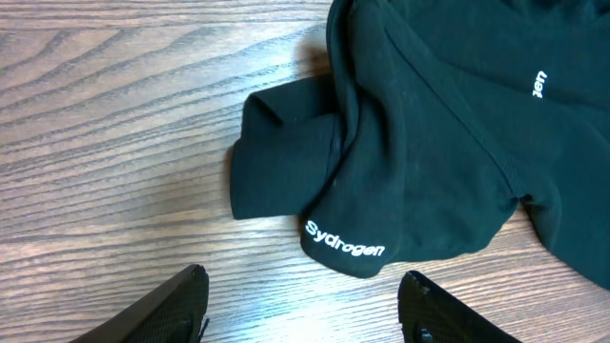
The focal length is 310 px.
Prompt: How far is the spot at pixel (559,248) located from the spot at pixel (481,243) (cm)?
Response: approx. 10.5 centimetres

Prompt: In this picture, how far from the camera is the spot at pixel (506,110) (cm)?
Response: approx. 23.6 centimetres

Prompt: Straight-line distance, the spot at pixel (506,110) to the spot at pixel (183,90) (cm)?
Response: approx. 23.6 centimetres

Prompt: The spot at pixel (506,239) is how far from the spot at pixel (180,251) (cm)?
Response: approx. 25.6 centimetres

Prompt: What margin of depth does the spot at pixel (559,248) have over the spot at pixel (481,243) (cm)?
Response: approx. 4.6 centimetres

Prompt: Range to the spot at pixel (16,135) (cm)?
Response: approx. 18.2 centimetres

Prompt: Could you estimate how far the spot at pixel (180,251) is from the camera (cm)?
Response: approx. 20.3 centimetres

Prompt: Does the camera see the spot at pixel (183,90) from a shorter distance than the spot at pixel (506,239)?
Response: yep

